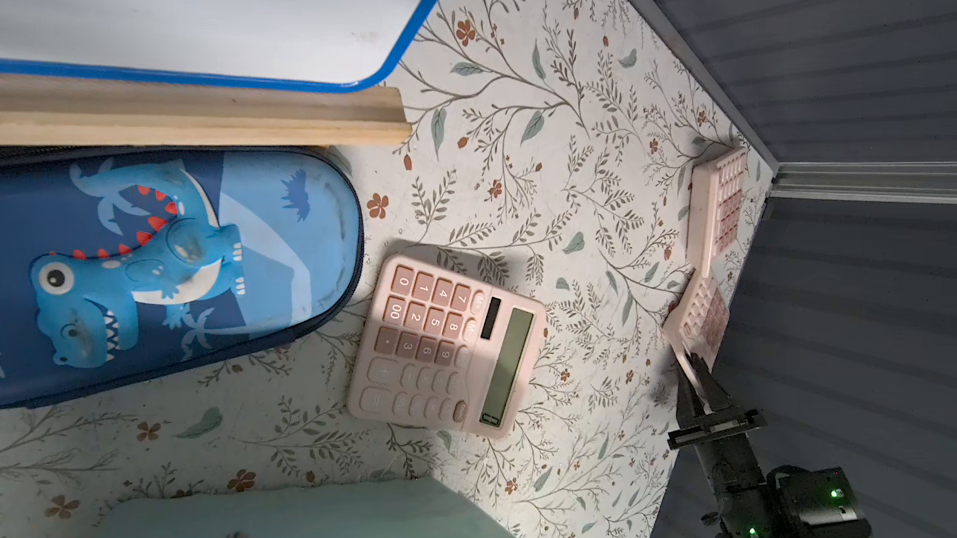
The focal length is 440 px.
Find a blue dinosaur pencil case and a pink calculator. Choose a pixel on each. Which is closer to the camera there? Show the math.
Blue dinosaur pencil case: pixel (35, 278), depth: about 18.7 cm
Pink calculator: pixel (454, 334), depth: about 34.2 cm
Depths: 18.7 < 34.2
Closer: blue dinosaur pencil case
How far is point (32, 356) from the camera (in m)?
0.191
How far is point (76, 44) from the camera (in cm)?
13.4
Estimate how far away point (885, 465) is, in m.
0.570
